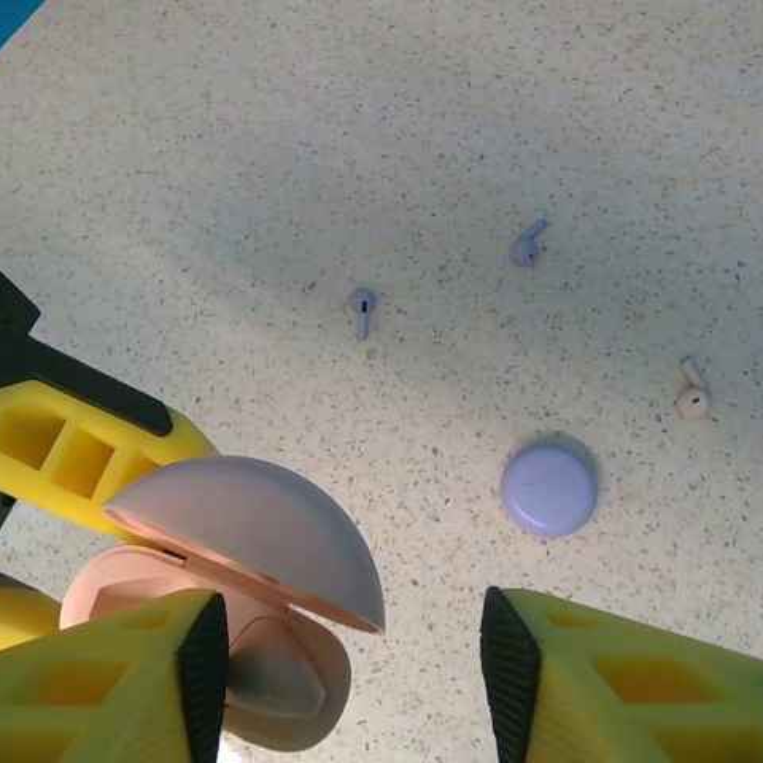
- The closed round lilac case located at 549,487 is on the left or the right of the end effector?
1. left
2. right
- 2. right
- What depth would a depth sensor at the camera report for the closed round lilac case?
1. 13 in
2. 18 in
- 1. 13 in
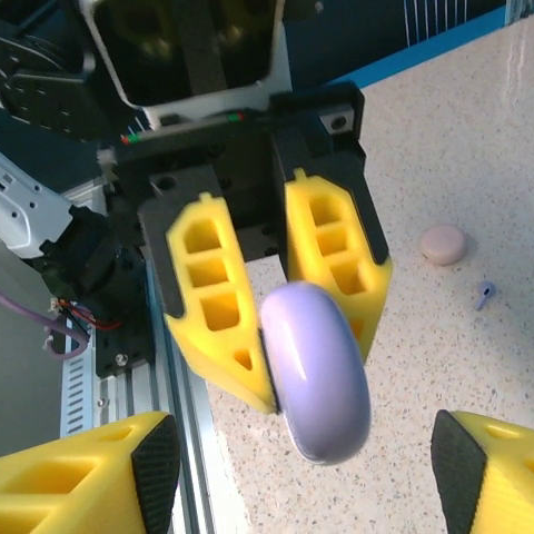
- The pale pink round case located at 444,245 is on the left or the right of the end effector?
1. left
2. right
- 2. right
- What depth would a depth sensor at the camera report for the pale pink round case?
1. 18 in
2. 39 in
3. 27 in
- 1. 18 in
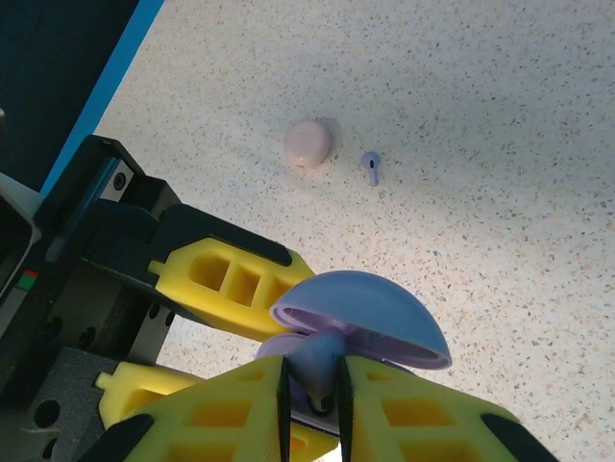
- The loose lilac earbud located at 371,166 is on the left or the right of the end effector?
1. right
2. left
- 1. right
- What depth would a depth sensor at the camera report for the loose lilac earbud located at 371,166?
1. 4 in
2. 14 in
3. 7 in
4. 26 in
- 2. 14 in
